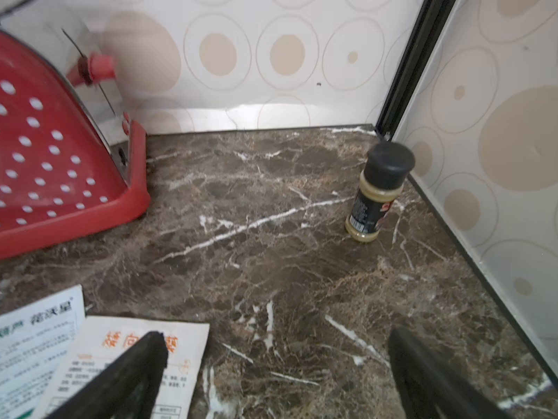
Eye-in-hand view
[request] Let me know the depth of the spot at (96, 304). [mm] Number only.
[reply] 220
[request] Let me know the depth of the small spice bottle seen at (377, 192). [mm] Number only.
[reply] 222
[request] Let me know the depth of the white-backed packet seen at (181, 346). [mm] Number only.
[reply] 197
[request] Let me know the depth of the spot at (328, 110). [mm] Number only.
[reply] 461
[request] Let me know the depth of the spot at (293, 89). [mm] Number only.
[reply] 426
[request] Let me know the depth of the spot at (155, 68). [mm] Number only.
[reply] 368
